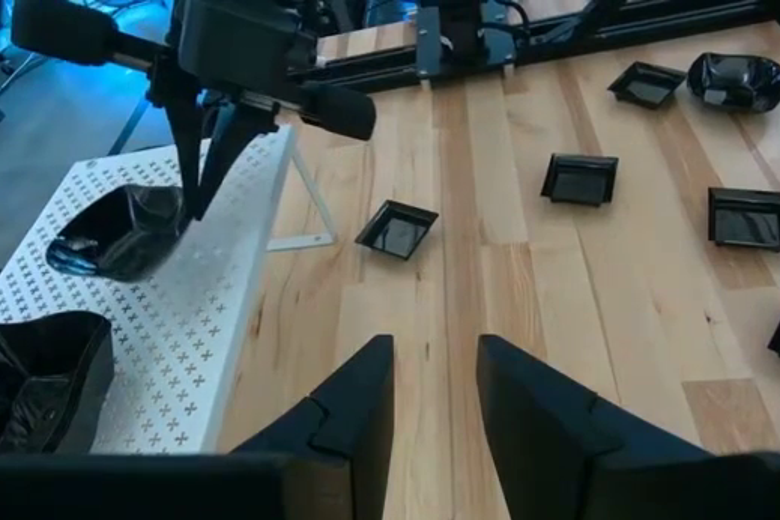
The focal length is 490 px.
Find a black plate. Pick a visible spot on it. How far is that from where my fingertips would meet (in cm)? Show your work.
Where the fingertips would meet: at (439, 360), depth ≈ 11.0 cm
Black plate: at (646, 84), depth ≈ 53.5 cm
Ahead = object depth − fingertip depth = 53.5 − 11.0 = 42.5 cm
Right of the fingertips ≈ 27.0 cm
Down from the fingertips ≈ -23.0 cm
Total distance = √(ahead² + right² + down²) = √(42.5² + 27.0² + (-23.0)²) = 55.4 cm
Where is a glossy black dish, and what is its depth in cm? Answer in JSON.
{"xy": [114, 242], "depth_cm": 29.2}
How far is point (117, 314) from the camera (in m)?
0.314
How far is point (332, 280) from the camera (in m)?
0.476
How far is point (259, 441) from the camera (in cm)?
6.2
